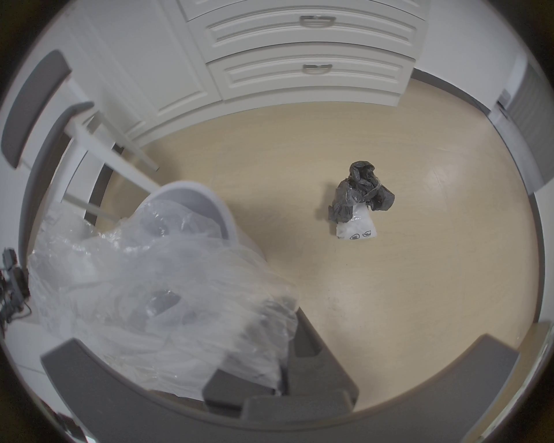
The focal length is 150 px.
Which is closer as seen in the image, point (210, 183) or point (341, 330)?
point (341, 330)

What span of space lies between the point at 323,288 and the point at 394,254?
207mm

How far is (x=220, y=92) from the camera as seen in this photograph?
1.575 feet

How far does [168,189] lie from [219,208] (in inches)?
4.10

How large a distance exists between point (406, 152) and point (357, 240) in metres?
0.397

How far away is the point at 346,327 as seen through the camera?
0.292m

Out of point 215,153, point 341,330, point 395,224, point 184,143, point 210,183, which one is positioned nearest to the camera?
point 341,330

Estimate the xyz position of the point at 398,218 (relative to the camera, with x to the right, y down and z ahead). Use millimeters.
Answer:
(339, -10, 349)

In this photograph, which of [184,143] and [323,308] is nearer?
[323,308]

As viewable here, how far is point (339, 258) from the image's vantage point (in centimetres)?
34.7

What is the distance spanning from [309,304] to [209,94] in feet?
2.736

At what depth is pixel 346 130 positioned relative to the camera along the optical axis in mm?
467

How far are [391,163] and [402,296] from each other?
1.327 feet

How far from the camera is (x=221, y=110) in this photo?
57.9 cm

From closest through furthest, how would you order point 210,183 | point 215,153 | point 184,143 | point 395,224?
point 395,224, point 210,183, point 215,153, point 184,143

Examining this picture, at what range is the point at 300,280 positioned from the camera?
34.6 centimetres

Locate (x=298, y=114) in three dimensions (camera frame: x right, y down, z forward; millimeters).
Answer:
(85, -439, 528)

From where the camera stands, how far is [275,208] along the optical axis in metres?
0.413

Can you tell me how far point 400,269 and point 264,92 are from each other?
78.7 centimetres

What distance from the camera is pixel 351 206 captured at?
0.278 metres

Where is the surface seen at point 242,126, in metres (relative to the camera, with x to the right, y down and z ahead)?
(-0.145, -0.396, 0.551)

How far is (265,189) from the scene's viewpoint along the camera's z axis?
0.437 metres
